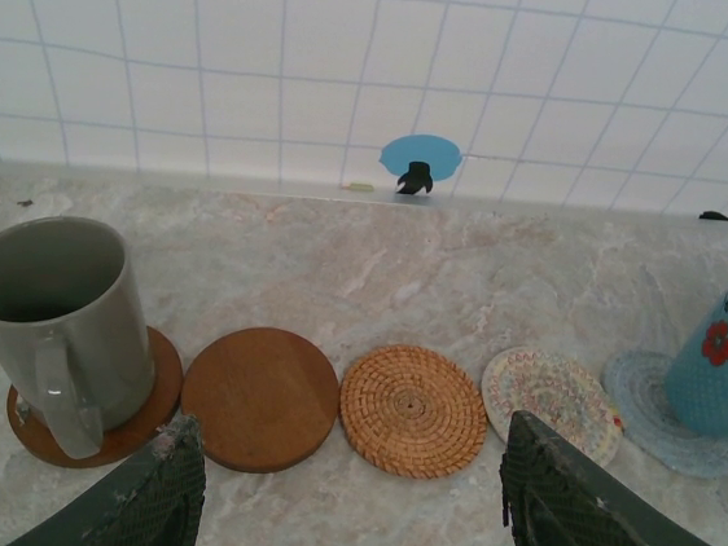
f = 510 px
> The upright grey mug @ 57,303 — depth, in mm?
309 millimetres
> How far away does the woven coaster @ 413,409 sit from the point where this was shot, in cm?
36.7 centimetres
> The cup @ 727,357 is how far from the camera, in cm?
31.6 centimetres
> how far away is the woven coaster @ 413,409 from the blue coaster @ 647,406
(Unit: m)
0.186 metres
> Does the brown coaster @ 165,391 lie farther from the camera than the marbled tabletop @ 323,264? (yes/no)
no
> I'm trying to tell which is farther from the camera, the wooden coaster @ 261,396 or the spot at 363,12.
the spot at 363,12
